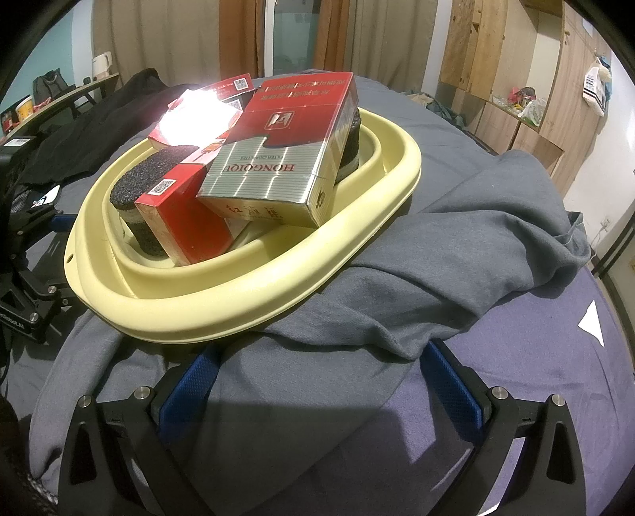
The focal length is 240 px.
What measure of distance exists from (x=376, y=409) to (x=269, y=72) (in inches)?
72.26

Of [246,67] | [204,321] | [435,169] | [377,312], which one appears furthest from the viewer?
[246,67]

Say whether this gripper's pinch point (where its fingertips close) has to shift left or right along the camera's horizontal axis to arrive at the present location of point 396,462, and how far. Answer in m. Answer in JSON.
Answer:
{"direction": "right", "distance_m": 0.033}

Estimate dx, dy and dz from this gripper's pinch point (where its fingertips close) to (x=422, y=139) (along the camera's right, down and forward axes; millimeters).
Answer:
(118, -188, 104)

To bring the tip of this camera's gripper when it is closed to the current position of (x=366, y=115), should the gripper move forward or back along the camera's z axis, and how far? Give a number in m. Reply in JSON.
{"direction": "forward", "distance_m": 0.036}

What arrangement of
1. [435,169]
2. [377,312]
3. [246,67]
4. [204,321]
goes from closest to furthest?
[204,321] → [377,312] → [435,169] → [246,67]

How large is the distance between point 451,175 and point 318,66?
165.3 cm

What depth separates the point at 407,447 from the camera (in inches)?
3.30

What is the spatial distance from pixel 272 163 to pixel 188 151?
66 millimetres

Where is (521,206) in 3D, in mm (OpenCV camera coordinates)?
(123, -40, 107)

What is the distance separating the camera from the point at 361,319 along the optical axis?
0.092m

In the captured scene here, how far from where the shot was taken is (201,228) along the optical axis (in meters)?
0.103

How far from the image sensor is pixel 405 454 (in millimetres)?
81

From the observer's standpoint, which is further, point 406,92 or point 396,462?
point 406,92

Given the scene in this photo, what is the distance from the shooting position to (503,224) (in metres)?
0.110

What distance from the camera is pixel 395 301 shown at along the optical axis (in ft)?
0.323

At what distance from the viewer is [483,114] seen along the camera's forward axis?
1174mm

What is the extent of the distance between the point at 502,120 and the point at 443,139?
5.191 feet

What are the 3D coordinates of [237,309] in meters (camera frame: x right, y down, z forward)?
(-0.026, 0.012, 0.075)

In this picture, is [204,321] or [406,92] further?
[406,92]

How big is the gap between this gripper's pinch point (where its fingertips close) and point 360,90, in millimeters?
460

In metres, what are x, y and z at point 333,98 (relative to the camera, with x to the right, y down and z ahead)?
(0.007, -0.079, 0.091)

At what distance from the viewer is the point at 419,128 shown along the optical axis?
257mm

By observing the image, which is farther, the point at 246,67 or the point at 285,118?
the point at 246,67

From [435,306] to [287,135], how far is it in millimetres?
97

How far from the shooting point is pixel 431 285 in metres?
0.094
